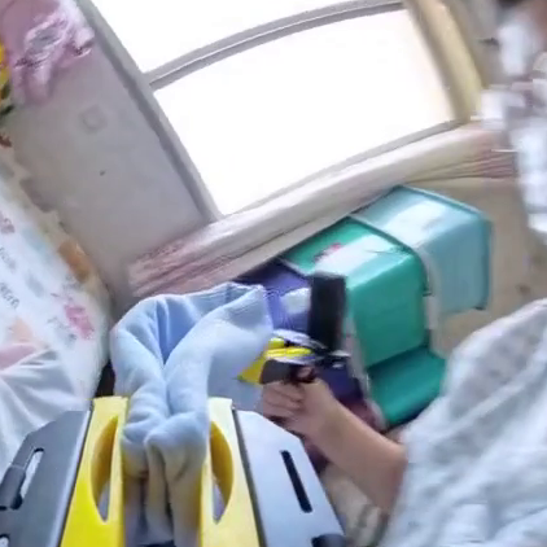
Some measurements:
Operator: Between pixel (x=353, y=239) and pixel (x=33, y=219), which is further from where the shot was taken? Answer in a sentence.
Robot: Between pixel (x=33, y=219) and pixel (x=353, y=239), the object deeper in the scene is pixel (x=353, y=239).
Operator: How far away does pixel (x=71, y=178) sit from the point where this was shot (meters)? Answer in a sentence.
Robot: The range from the camera to pixel (x=71, y=178) is 1.31 m.
Operator: Estimate the distance between the camera and pixel (x=125, y=119). Use meters. Answer in a sentence.
Robot: The z-distance from the camera to pixel (x=125, y=119) is 1.34 m.
Operator: Which sits in front relative to the camera, pixel (x=287, y=149) or pixel (x=398, y=243)? Answer in a sentence.
Robot: Weighing pixel (x=287, y=149) against pixel (x=398, y=243) for camera distance, the nearer is pixel (x=398, y=243).
Operator: Give me the range from the camera to pixel (x=166, y=266). Use meters. Answer in a sentence.
Robot: The camera depth at pixel (x=166, y=266) is 1.36 m.
Operator: How far is pixel (x=398, y=243) away from pixel (x=33, y=219) (meters)? Answer in a sentence.
Robot: The direct distance between pixel (x=398, y=243) and pixel (x=33, y=219) works out to 1.22 m.
